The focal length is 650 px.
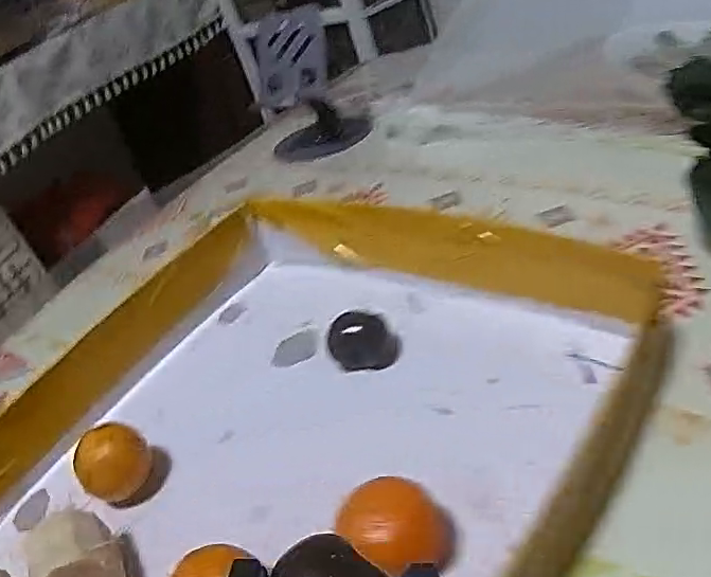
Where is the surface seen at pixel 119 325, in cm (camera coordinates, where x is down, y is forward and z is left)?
(1.6, 31.0, 11.7)

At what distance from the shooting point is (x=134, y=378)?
31.8 cm

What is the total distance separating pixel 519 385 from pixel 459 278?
6.7 centimetres

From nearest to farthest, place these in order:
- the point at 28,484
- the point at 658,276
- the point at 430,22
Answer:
the point at 658,276 < the point at 28,484 < the point at 430,22

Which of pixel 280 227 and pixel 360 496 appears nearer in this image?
pixel 360 496

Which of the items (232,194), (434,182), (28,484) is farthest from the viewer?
(232,194)

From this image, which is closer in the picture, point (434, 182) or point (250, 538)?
point (250, 538)

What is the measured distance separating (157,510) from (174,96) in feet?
5.216

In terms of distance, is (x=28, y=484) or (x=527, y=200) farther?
(x=527, y=200)

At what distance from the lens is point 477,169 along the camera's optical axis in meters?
0.414

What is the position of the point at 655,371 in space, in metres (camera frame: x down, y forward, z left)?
(0.028, 0.235, -0.118)

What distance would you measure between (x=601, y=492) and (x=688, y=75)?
224 mm

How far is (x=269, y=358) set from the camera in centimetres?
30.6

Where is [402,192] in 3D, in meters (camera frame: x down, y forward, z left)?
(-0.062, 0.414, -0.030)

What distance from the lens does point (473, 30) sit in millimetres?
460

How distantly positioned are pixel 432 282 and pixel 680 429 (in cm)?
13.6

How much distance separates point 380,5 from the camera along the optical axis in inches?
54.67

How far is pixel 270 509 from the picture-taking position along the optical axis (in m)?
0.231

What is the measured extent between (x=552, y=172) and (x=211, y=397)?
246 millimetres

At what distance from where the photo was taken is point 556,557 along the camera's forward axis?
0.563ft

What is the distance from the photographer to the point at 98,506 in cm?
25.4

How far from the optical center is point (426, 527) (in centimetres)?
18.3

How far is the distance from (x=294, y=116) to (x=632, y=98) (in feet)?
1.028
